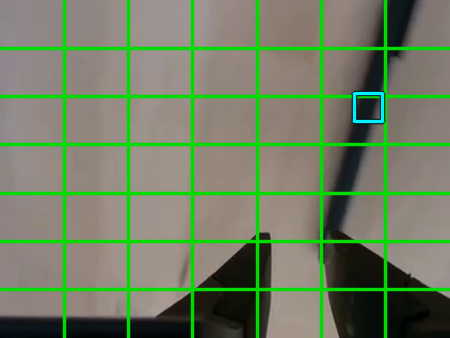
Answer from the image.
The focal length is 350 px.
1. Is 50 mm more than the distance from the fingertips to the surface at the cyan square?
nope
